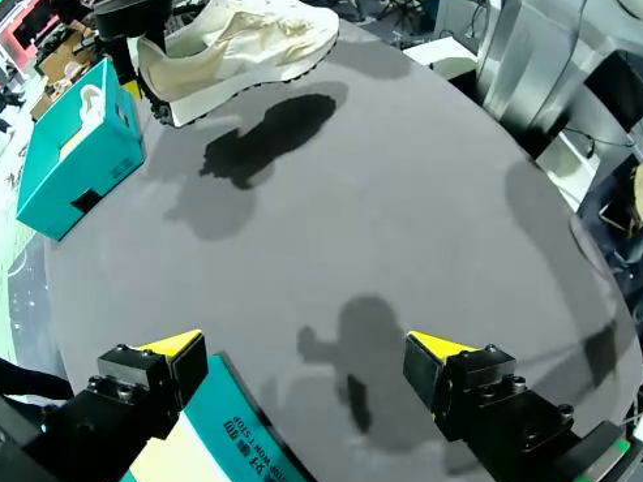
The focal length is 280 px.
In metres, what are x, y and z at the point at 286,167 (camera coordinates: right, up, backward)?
(-0.055, 0.114, -0.417)

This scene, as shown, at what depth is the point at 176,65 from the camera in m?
0.222

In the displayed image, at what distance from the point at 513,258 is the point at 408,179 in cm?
20.3

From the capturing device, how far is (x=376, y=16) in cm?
176.6

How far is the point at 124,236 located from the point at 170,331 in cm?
20.1

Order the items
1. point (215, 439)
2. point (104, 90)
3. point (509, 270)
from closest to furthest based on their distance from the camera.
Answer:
point (215, 439) < point (509, 270) < point (104, 90)

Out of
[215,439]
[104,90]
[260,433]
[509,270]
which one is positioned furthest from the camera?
[104,90]

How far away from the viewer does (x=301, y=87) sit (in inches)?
18.87

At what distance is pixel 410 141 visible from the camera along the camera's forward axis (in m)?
0.417

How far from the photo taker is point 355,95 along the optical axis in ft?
1.513

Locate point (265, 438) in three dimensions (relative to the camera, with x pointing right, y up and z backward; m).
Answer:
(-0.067, -0.241, -0.268)

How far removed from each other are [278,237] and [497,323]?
33.1 cm

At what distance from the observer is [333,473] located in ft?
0.863

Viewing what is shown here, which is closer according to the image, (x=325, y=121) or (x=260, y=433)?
(x=260, y=433)

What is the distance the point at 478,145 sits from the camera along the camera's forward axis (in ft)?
1.334

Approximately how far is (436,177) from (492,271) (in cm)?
16.5

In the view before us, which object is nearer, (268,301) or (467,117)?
(268,301)

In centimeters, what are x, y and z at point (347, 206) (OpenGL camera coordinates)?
(3.7, 4.9, -38.6)

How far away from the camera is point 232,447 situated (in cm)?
20.1

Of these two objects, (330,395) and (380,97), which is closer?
(330,395)

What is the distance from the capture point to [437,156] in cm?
40.3

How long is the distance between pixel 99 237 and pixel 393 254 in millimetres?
525

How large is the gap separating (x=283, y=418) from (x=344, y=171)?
0.358m
